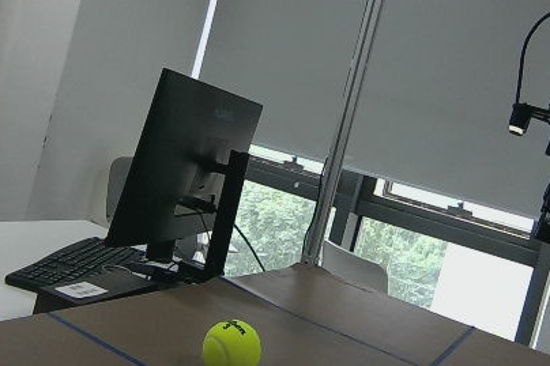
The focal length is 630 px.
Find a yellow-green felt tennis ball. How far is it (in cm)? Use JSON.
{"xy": [232, 344], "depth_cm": 71.4}
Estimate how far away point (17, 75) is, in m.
2.415
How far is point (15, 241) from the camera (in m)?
1.423
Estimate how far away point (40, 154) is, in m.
2.344
